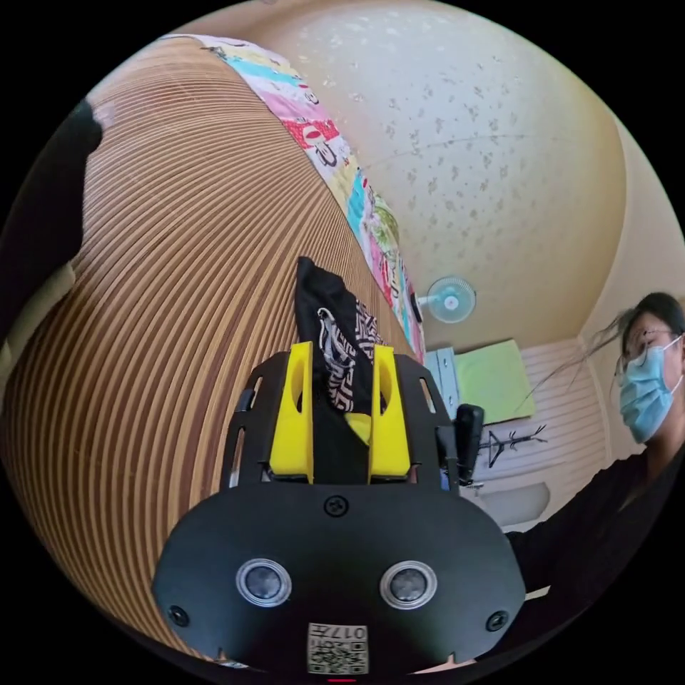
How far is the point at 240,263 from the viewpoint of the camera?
185 millimetres

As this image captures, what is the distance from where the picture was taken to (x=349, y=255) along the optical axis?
48.5 cm

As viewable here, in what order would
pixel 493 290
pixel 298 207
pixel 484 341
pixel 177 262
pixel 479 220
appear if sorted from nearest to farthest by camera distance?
pixel 177 262 → pixel 298 207 → pixel 479 220 → pixel 493 290 → pixel 484 341

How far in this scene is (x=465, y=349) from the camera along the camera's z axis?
8.067 feet

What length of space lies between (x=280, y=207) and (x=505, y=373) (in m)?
2.76

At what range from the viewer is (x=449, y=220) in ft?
3.72

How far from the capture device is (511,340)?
2.13 metres

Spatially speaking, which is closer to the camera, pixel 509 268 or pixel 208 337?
pixel 208 337

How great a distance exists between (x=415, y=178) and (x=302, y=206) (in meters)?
1.13

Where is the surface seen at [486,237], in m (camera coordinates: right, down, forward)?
(1.084, -0.845, 1.168)

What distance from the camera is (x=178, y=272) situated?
122 mm

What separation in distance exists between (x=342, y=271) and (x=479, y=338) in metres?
2.48

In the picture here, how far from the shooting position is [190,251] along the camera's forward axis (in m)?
0.13

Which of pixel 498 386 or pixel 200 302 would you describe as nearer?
pixel 200 302

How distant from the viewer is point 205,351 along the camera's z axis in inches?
5.52

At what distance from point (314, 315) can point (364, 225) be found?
0.68 meters

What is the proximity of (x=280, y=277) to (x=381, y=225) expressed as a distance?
3.036 ft

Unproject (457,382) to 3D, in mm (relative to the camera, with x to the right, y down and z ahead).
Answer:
(1334, 399, 2149)

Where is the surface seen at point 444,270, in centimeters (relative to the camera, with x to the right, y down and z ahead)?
(83.6, -65.7, 150.6)

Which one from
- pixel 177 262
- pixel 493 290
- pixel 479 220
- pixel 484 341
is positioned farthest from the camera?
pixel 484 341

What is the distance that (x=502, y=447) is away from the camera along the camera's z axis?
181.0 cm

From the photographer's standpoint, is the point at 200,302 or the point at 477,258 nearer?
the point at 200,302

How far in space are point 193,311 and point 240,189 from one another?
0.580 feet
